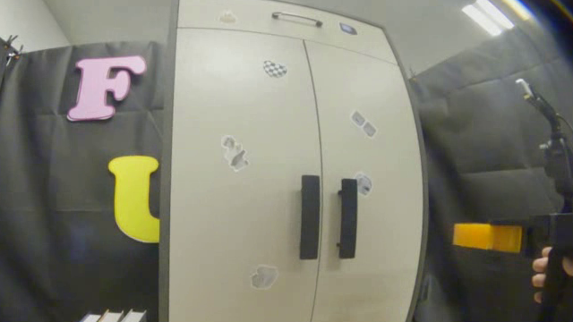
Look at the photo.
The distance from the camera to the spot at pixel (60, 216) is 24.0 inches.
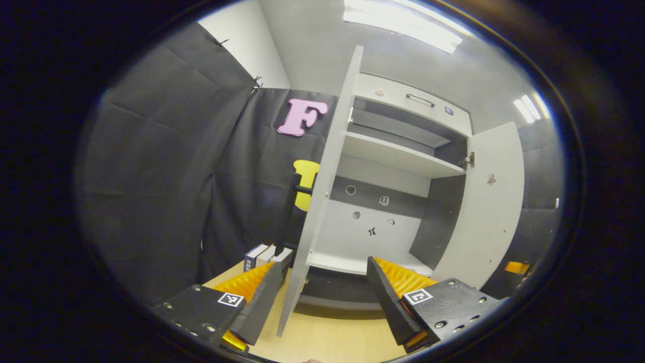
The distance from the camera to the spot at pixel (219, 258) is 20.2 inches.
